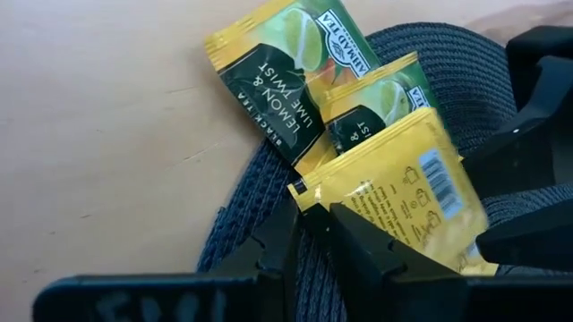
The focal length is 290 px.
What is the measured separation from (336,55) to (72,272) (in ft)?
0.385

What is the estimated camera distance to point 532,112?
0.131 m

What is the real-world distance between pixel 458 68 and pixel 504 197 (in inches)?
3.30

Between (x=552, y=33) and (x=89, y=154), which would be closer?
(x=89, y=154)

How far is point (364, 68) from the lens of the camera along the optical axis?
0.129 m

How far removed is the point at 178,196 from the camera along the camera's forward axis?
0.093 m

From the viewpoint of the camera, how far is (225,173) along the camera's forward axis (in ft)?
0.333

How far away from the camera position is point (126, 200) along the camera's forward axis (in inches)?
3.40

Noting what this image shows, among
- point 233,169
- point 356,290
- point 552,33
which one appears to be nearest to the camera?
point 356,290

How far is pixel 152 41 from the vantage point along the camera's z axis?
98mm

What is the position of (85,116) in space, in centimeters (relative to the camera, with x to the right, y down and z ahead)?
(-6.0, -1.4, 8.5)

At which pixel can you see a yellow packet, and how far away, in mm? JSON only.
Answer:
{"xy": [404, 197], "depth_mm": 118}

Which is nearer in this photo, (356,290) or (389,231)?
(356,290)

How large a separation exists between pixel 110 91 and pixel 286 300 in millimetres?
81

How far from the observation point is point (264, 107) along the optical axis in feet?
0.345

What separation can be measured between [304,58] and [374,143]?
4.4 cm

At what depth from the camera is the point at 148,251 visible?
8.6 centimetres

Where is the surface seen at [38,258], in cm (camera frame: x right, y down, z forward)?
(-6.5, 2.5, 7.5)
